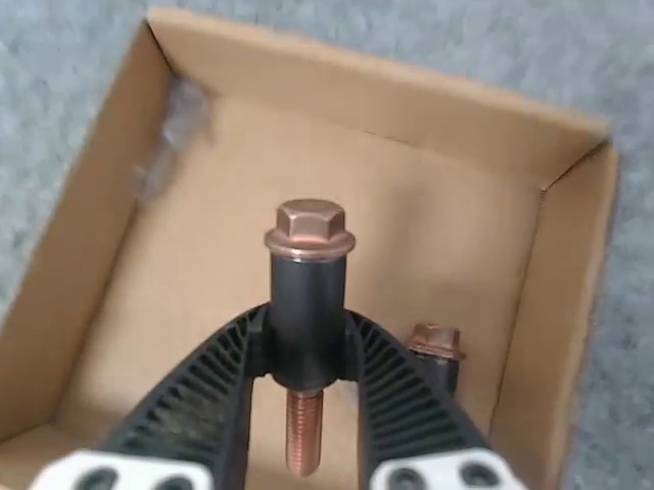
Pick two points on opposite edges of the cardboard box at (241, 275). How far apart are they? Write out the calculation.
Actual size ~ 18.0 cm
Endpoints: (42, 240), (585, 337)
Size in the image = sqrt((585 - 42)**2 + (337 - 240)**2) = 552 px
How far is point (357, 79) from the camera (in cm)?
17.0
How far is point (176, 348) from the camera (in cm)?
18.3
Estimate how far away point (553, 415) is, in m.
0.133
